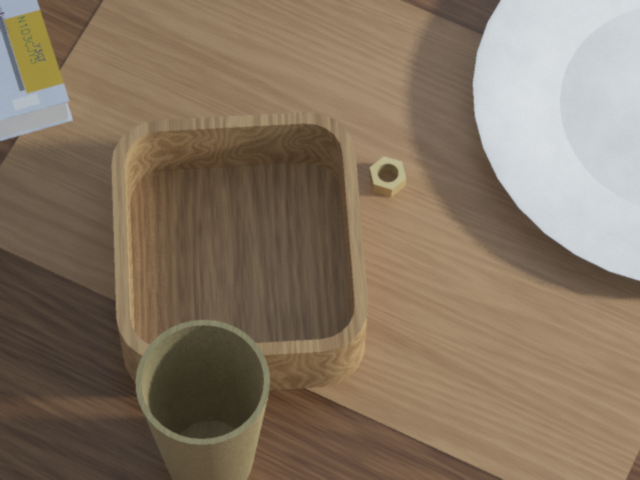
9.7 ft: is the nut at x=390, y=167 farther than that from the camera? Answer yes or no. No
How far are the cup at x=204, y=399 and the point at x=90, y=341 from each other? Reply in plain English. Roughly 0.3 ft.
camera to the point at x=605, y=42 distance pls
Reply in plain English. Looks like 4.5 ft.
what depth is the cup at x=204, y=399 at
Reply in plain English. Its depth is about 4.0 ft.
Guess how far the bin at x=243, y=239 is from the lens. Reply in plain English. Roughly 4.3 ft.
